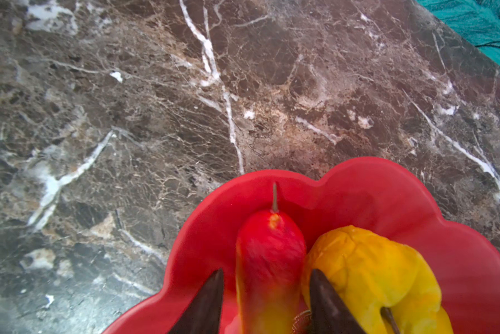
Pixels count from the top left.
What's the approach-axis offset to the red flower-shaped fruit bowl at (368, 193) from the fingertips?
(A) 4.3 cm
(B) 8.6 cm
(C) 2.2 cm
A
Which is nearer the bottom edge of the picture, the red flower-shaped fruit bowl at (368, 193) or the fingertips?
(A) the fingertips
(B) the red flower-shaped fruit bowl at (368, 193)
A
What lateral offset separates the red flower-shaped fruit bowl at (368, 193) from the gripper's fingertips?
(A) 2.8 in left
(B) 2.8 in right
B
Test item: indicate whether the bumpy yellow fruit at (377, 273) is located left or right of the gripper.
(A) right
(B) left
A
